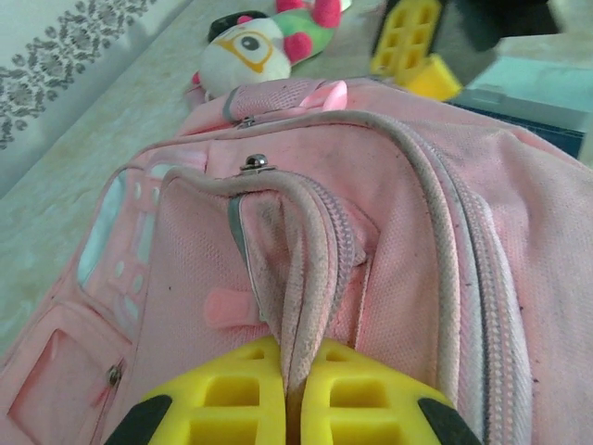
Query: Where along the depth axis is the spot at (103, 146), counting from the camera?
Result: 50.0 cm
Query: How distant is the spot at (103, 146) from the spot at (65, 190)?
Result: 7.9 cm
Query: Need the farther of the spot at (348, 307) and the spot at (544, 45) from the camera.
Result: the spot at (544, 45)
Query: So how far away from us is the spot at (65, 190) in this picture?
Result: 47.0 cm
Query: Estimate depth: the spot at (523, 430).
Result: 7.6 cm
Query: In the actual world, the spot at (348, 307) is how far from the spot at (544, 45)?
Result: 51.5 cm
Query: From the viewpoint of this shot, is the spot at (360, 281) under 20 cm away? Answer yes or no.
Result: yes
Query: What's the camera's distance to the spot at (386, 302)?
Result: 9.2 cm
